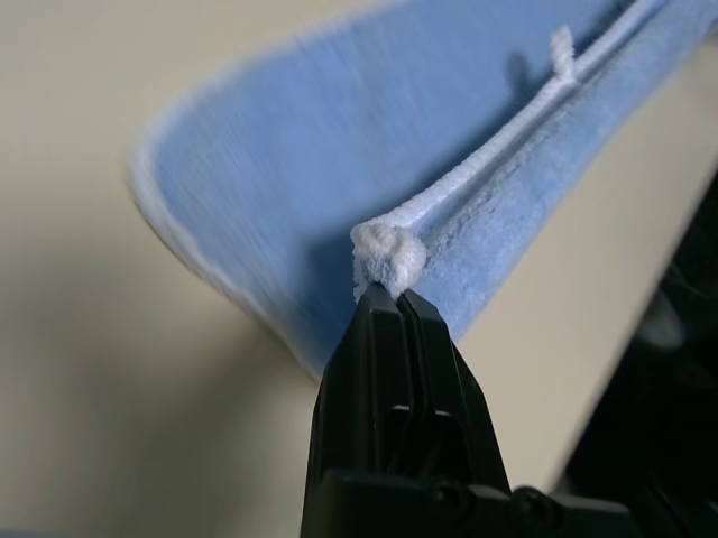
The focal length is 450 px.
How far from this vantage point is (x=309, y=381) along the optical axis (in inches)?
6.64

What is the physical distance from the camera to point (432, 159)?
218 mm

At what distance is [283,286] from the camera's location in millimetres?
175

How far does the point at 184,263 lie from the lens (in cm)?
16.5

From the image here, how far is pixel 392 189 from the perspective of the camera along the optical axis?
0.674 feet

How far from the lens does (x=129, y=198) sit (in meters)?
0.16

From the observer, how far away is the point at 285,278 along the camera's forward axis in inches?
6.92

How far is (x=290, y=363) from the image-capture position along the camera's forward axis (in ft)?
0.55
